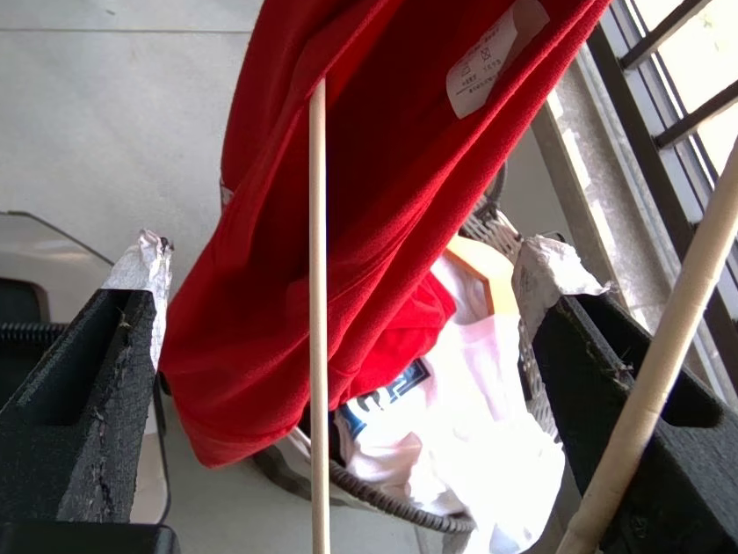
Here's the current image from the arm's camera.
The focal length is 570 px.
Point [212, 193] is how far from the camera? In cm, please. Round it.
94
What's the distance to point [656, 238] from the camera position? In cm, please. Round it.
82
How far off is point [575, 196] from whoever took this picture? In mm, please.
825
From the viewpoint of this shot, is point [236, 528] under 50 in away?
Yep
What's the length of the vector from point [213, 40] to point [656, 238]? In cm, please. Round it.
83
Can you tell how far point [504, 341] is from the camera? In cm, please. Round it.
60
